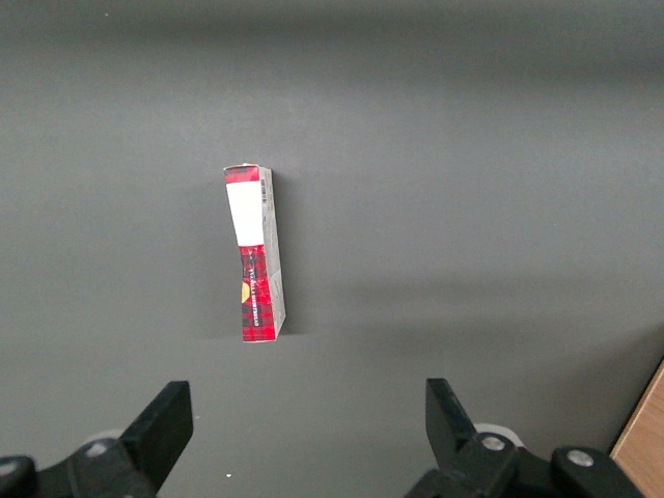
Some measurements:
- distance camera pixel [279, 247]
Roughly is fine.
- approximately 53 centimeters
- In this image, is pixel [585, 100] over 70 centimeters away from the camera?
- no
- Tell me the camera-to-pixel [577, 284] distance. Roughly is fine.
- approximately 54 centimeters
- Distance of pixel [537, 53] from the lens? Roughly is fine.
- approximately 49 centimeters
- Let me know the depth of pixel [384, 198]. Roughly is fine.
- approximately 52 centimeters
